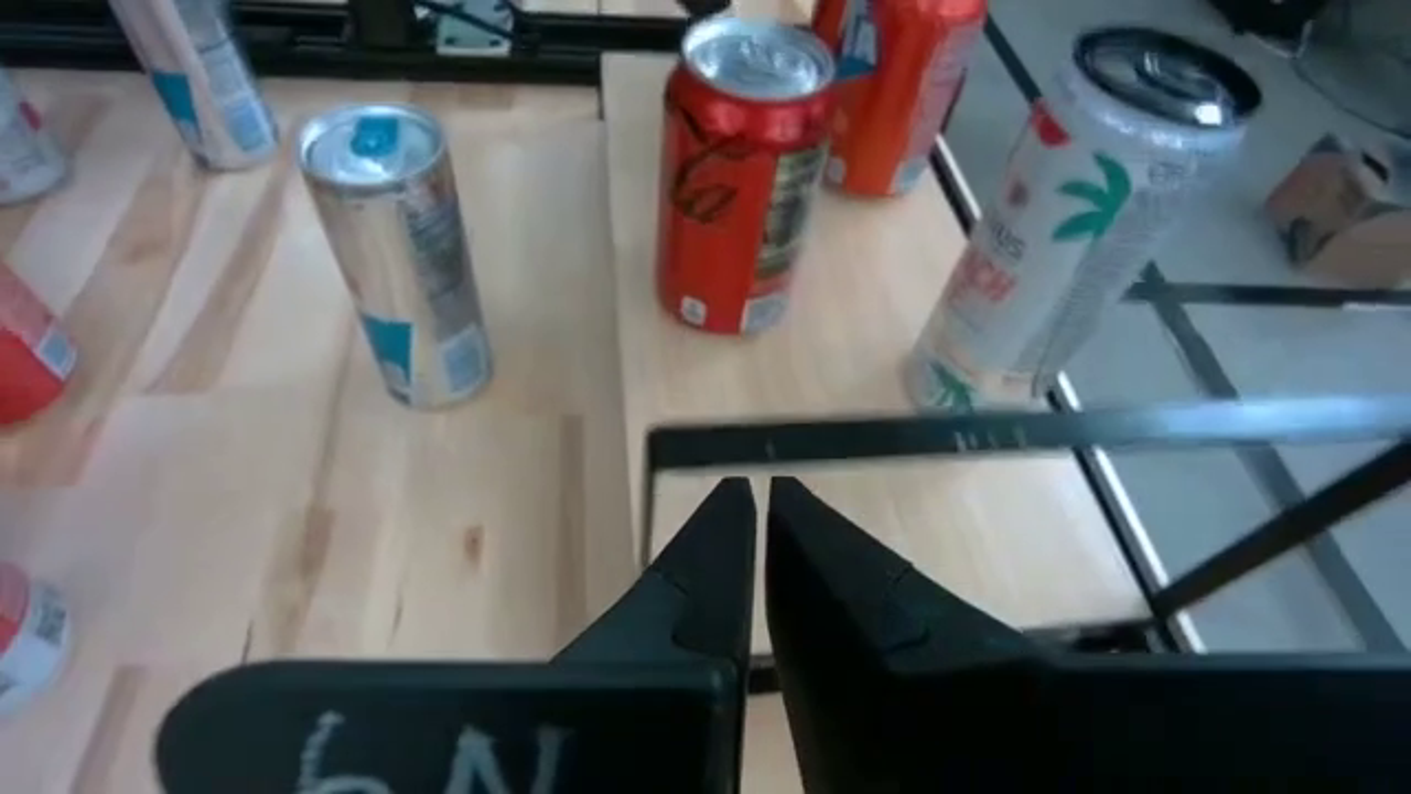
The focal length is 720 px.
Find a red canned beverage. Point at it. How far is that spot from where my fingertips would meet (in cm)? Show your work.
Where the fingertips would meet: pixel (770, 512), depth ≈ 10.9 cm
Red canned beverage: pixel (746, 87), depth ≈ 24.3 cm
Ahead = object depth − fingertip depth = 24.3 − 10.9 = 13.4 cm
Right of the fingertips ≈ 0.5 cm
Down from the fingertips ≈ -12.1 cm
Straight-line distance = √(ahead² + right² + down²) = √(13.4² + 0.5² + (-12.1)²) = 18.1 cm
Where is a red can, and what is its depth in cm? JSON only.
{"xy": [36, 349], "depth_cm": 30.9}
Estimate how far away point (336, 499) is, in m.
0.315
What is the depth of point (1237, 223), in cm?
192.3
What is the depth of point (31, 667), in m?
0.250
